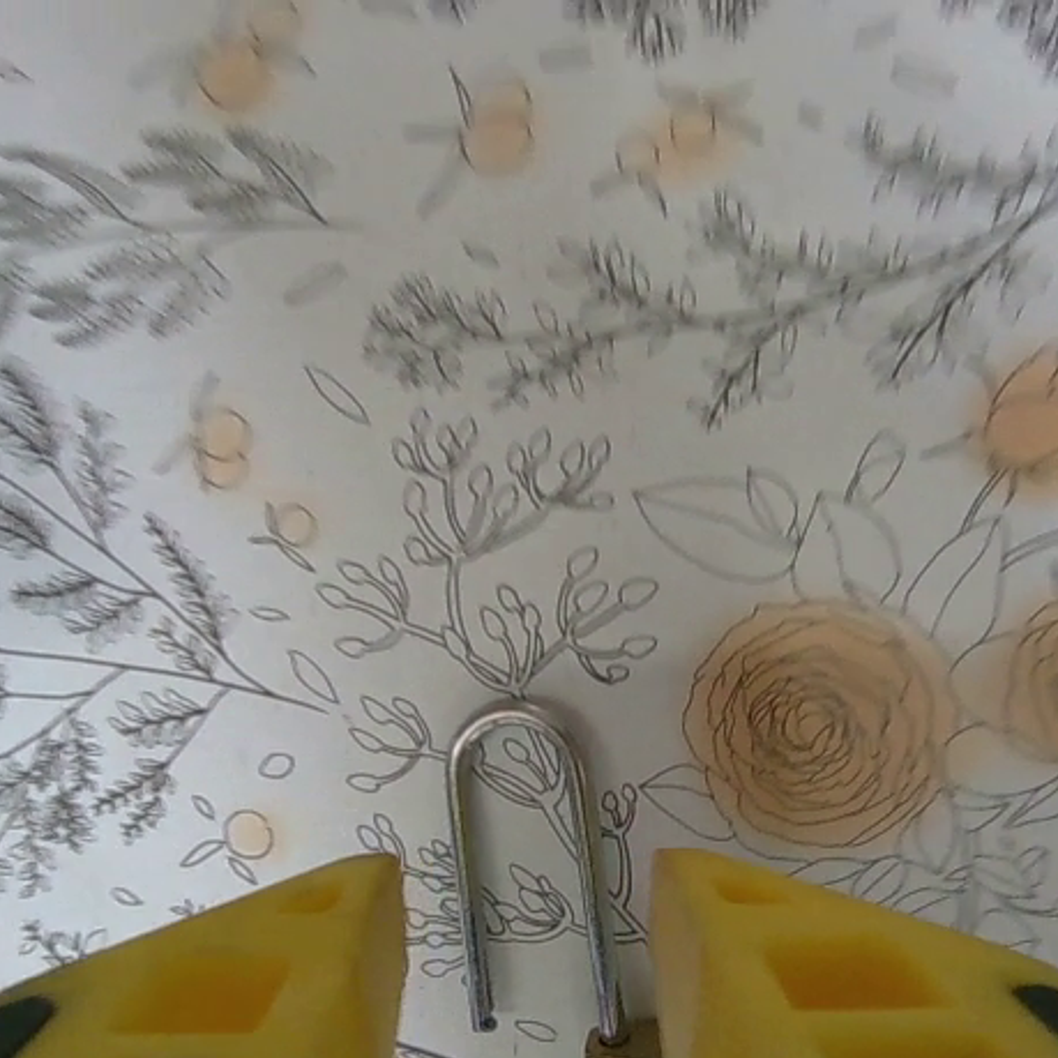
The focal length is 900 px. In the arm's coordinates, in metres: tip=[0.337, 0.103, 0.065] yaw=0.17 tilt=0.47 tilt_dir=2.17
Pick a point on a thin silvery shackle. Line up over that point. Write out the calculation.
Thin silvery shackle: at (517, 711)
Going straight down, the gripper lands at: (592, 771)
Error right in the image ≈ -0.011 m
Error up in the image ≈ 0.010 m
Image right, in the arm's axes = (cos(yaw), sin(yaw)) = (cos(0.17), sin(0.17)) = (0.986, 0.169)
Image up, in the arm's axes = (-sin(yaw), cos(yaw)) = (-0.169, 0.986)
Move = error right × image right + error up × image up = -0.011 × (0.986, 0.169) + 0.010 × (-0.169, 0.986) = (-0.013, 0.008) m
Goal = tip + move = (0.337, 0.103) + (-0.013, 0.008) = (0.324, 0.111) m
Length of the move = √((-0.013)² + 0.008²) = 0.015 m
Lined up already (within 0.02 m)? 0.015 < 0.02, so yes
